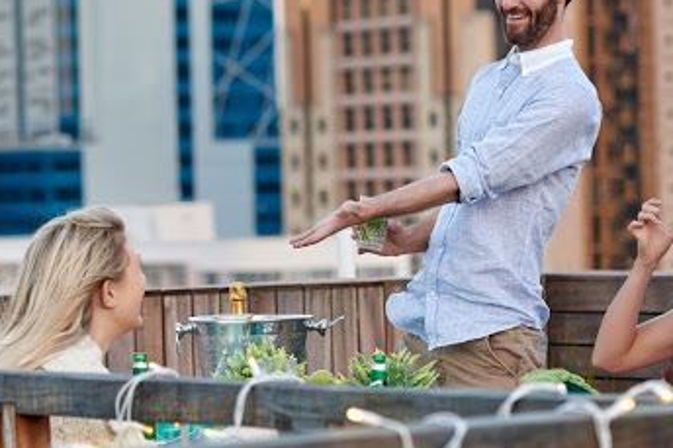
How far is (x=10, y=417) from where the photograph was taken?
3116 millimetres

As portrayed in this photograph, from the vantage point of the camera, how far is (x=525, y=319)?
178 inches

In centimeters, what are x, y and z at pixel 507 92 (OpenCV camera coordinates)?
(34, -26, 451)

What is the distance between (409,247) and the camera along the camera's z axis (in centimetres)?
480

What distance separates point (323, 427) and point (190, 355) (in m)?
4.03

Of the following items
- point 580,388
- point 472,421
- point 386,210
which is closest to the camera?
point 472,421

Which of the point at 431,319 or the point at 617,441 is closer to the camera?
the point at 617,441

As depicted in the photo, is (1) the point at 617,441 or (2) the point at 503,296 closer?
(1) the point at 617,441

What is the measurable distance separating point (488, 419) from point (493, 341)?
2061 millimetres

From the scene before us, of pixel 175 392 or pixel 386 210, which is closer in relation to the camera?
pixel 175 392

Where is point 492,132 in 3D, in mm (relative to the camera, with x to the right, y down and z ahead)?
(300, -178, 4372)

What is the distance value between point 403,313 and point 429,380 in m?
0.77

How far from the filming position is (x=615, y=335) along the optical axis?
467 cm

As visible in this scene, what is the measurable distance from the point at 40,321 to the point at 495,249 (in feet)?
3.53

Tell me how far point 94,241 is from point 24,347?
0.24 m

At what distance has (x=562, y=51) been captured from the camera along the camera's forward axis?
4499 mm

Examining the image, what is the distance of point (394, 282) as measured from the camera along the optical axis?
24.5ft

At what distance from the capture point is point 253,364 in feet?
9.50

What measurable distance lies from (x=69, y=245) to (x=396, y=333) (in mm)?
3419

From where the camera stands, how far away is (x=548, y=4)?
444 centimetres

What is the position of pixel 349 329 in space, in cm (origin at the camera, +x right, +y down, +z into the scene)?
(4, 34, 720)

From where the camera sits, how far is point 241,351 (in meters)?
4.02

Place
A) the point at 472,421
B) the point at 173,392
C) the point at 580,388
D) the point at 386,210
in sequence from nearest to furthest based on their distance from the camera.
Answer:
1. the point at 472,421
2. the point at 173,392
3. the point at 580,388
4. the point at 386,210
